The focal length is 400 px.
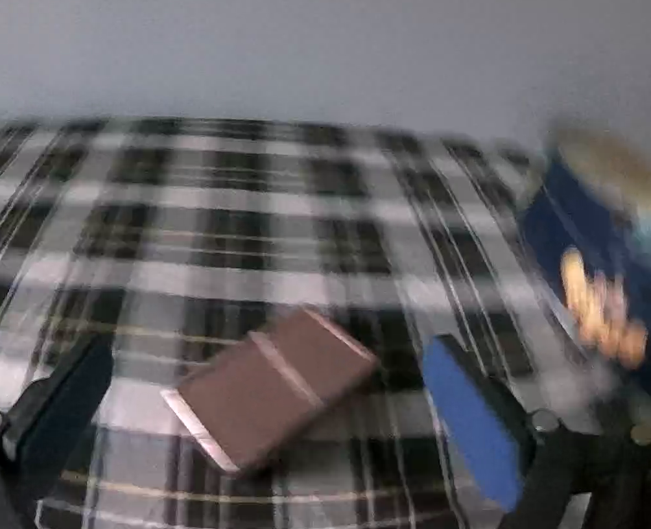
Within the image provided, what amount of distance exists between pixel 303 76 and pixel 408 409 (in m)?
0.27

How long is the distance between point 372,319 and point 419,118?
235mm

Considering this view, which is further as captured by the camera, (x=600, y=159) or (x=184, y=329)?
(x=600, y=159)

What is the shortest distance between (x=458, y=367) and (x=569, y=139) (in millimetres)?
303

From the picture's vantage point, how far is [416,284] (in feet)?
0.70

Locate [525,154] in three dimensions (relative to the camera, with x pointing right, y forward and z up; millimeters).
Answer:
(220, 379, 111)

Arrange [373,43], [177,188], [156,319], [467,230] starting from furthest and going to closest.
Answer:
[373,43]
[467,230]
[177,188]
[156,319]

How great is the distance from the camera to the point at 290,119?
328 mm

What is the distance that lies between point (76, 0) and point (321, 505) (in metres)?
0.36

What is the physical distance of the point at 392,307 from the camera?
0.20 m

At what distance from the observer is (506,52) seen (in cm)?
30.9

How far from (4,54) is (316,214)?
0.30m

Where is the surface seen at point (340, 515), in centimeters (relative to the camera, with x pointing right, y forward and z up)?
(0.9, 12.3, -9.0)

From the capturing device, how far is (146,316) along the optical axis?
16.6 centimetres

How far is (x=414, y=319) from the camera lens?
19.6 cm

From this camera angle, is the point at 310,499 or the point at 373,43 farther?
the point at 373,43

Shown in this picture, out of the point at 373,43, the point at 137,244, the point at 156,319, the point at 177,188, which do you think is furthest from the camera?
the point at 373,43

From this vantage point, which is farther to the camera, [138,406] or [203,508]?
[138,406]

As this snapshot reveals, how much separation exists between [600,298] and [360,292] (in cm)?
14.0

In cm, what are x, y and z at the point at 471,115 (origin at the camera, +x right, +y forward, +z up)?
(14.8, 35.4, 14.1)

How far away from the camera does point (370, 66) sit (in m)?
0.30

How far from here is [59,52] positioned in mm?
238

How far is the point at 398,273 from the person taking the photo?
0.713ft
